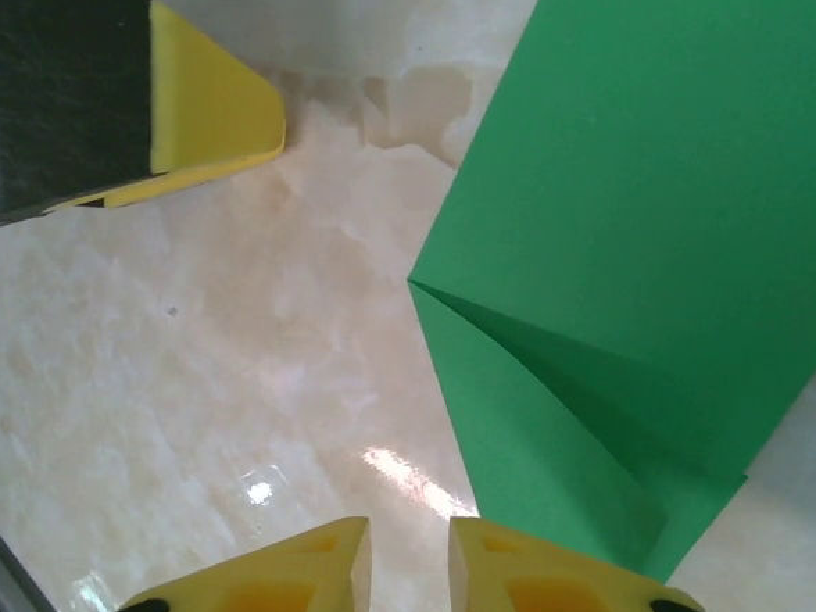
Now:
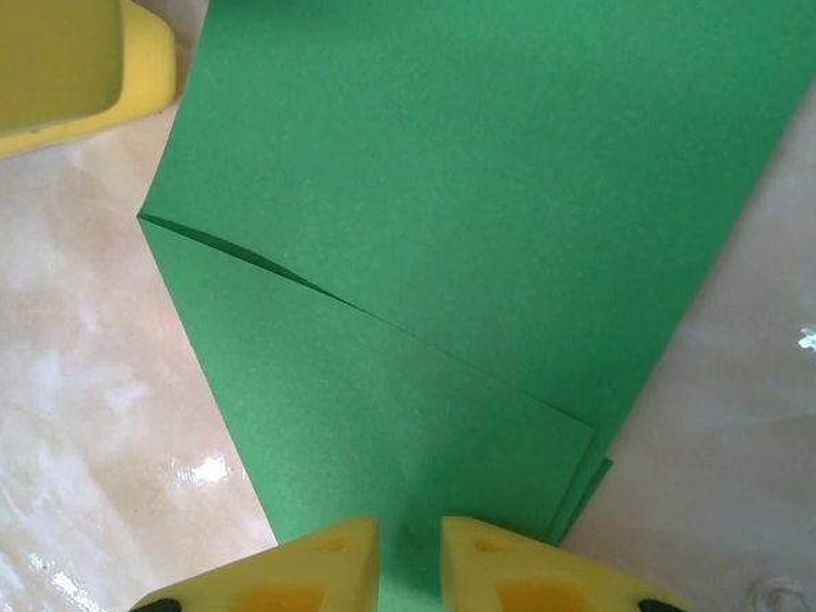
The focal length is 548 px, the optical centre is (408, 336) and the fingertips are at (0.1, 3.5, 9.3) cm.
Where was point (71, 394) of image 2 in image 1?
[310, 396]
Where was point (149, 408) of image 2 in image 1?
[377, 412]
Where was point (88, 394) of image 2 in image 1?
[325, 397]
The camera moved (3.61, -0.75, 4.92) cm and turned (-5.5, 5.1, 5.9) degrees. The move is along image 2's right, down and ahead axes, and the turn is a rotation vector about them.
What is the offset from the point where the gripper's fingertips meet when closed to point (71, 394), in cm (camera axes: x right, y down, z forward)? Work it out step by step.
Same point in image 1: (310, 396)
Lens distortion: small
Without the rotation = (310, 396) rotated by (5.5, -5.1, -5.9) degrees = (264, 356)
Parallax in x = 264 - 71 = 193 px
Pixels from centre = 264 - 408 = -144 px
Depth = (focal length * move right - pixels from centre * move ahead) / parallax = (548 * 3.61 - (-144) * 4.92) / 193 = (1978.28 - (-708.48)) / 193 = 2686.76 / 193 = 13.9 cm
Right of the camera ~ -8.7 cm
Down from the camera ~ 1.5 cm
From the fingertips = (right, down, depth) - fingertips = (-8.7, 1.5, 13.9) - (0.1, 3.5, 9.3) = (-8.8, -2.0, 4.6) cm
Between the fingers? no
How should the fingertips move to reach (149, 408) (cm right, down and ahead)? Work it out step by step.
Same point in image 1: (377, 412)
Lens distortion: small
Without the rotation = (377, 412) rotated by (5.5, -5.1, -5.9) degrees = (334, 365)
Parallax in x = 334 - 149 = 185 px
Pixels from centre = 334 - 408 = -74 px
Depth = (focal length * move right - pixels from centre * move ahead) / parallax = (548 * 3.61 - (-74) * 4.92) / 185 = (1978.28 - (-364.08)) / 185 = 2342.36 / 185 = 12.7 cm
Right of the camera = (x - centre x) * depth / focal length = (149 - 408) * 12.7 / 548 = -6.0 cm
Down from the camera = (y - centre y) * depth / focal length = (408 - 336) * 12.7 / 548 = 1.7 cm
From the fingertips = (right, down, depth) - fingertips = (-6.0, 1.7, 12.7) - (0.1, 3.5, 9.3) = (-6.1, -1.8, 3.4) cm
Between the fingers? no
